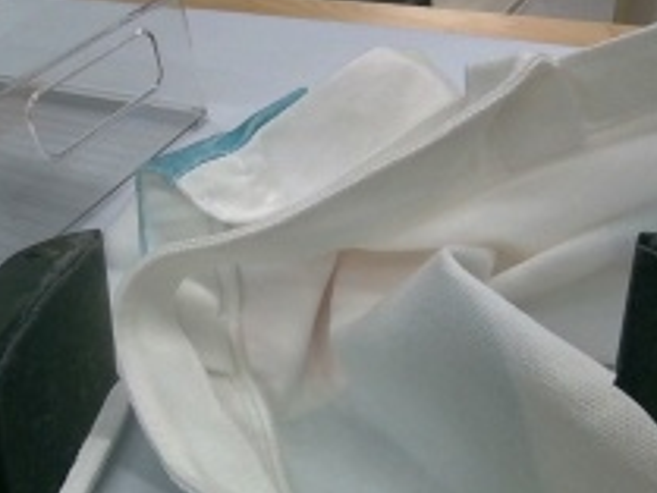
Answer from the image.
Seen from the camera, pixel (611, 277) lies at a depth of one hundred ninety-four millimetres.
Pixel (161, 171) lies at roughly two hundred nineteen millimetres from the camera.
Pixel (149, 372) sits one hundred eighty-nine millimetres from the camera.
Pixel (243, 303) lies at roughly two hundred seventeen millimetres from the camera.
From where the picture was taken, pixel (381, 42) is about four hundred sixty-three millimetres away.
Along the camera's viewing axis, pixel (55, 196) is three hundred forty-five millimetres out.
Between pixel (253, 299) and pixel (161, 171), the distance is fifty-one millimetres.
